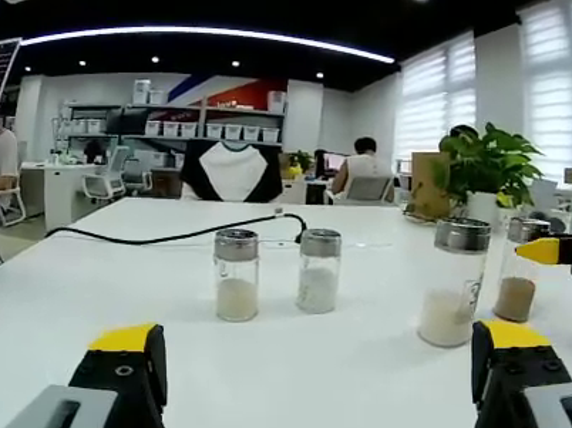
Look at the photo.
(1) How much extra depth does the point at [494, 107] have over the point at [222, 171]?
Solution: It's 88 cm deeper.
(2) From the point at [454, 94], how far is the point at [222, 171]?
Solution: I get 287 cm.
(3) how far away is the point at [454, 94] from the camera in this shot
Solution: Its depth is about 280 cm.
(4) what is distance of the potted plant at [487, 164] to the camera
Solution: Approximately 75 cm.
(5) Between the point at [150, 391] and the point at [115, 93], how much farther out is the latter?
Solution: I'd say 445 cm.
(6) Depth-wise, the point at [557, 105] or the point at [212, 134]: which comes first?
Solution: The closer one is the point at [557, 105].
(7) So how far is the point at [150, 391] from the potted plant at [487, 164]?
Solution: approx 96 cm
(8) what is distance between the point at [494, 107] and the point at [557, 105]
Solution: 71 cm or so.
